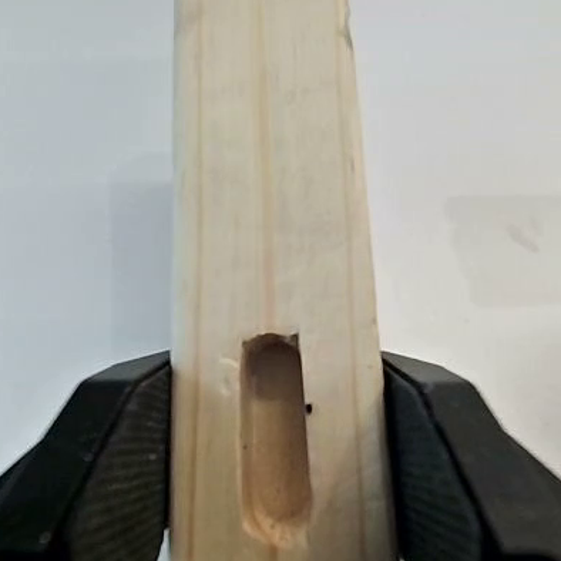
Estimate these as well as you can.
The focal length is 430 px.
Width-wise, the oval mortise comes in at 1.2 cm.
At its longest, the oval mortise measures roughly 3.8 cm.
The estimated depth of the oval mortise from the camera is 8.0 cm.
